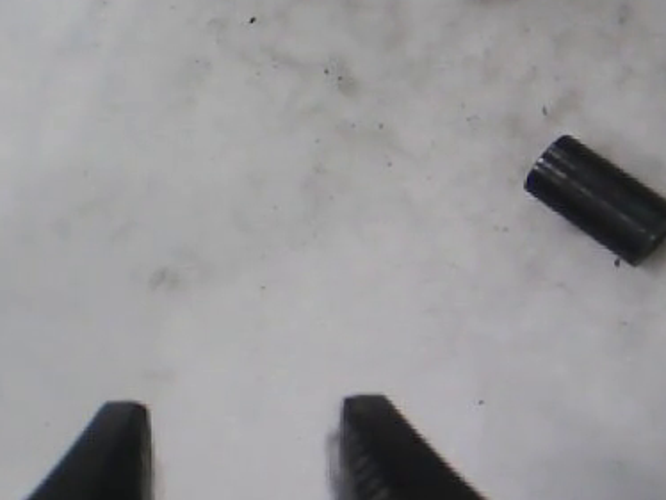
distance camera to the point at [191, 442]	11.0 inches.
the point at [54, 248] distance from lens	12.1 inches.
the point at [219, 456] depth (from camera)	10.9 inches.
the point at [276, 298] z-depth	10.7 inches.
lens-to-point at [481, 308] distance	9.8 inches.
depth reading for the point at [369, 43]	10.4 inches.
